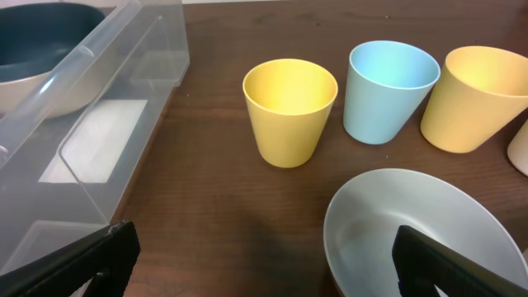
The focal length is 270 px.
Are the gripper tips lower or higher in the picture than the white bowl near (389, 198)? The gripper tips are lower in the picture.
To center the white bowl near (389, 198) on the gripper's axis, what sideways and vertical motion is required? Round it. Move 10 centimetres to the right and 6 centimetres down.
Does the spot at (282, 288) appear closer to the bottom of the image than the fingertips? Yes.
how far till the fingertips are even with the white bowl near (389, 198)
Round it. 11 centimetres ahead.
